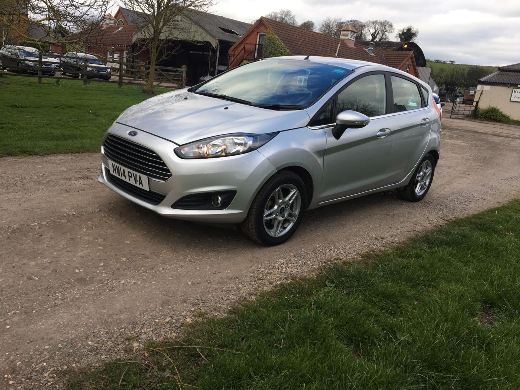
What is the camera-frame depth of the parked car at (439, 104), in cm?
668.0
